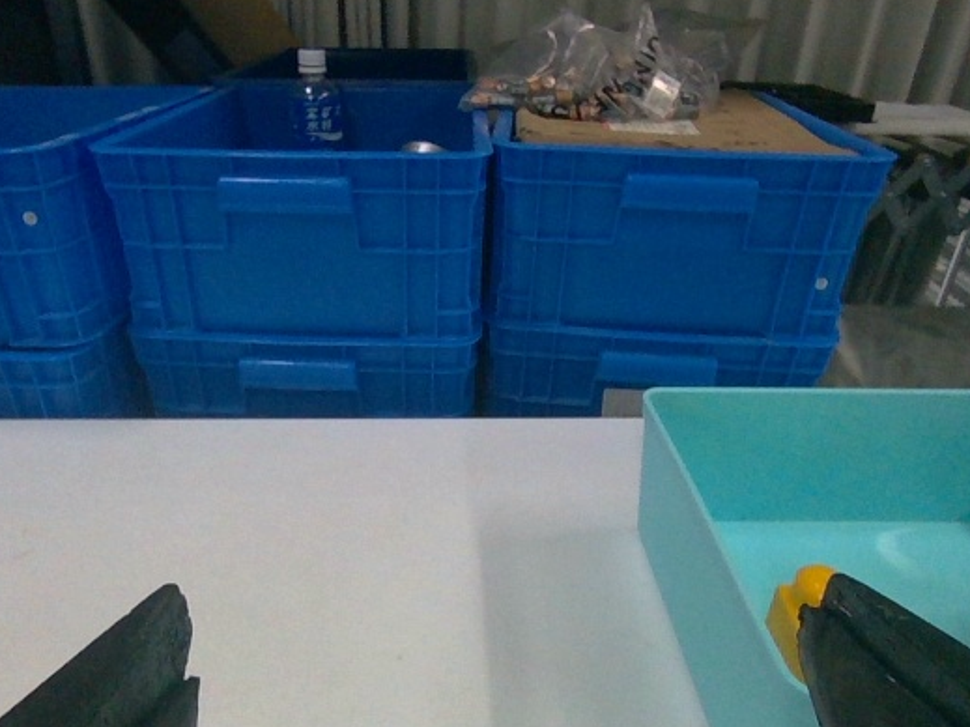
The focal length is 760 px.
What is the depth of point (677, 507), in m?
0.41
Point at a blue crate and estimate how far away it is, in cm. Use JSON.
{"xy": [255, 236], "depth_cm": 61.2}
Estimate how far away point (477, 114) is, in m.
0.75
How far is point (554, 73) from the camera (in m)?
0.78
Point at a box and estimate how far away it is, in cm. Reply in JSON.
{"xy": [623, 238], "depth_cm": 63.9}
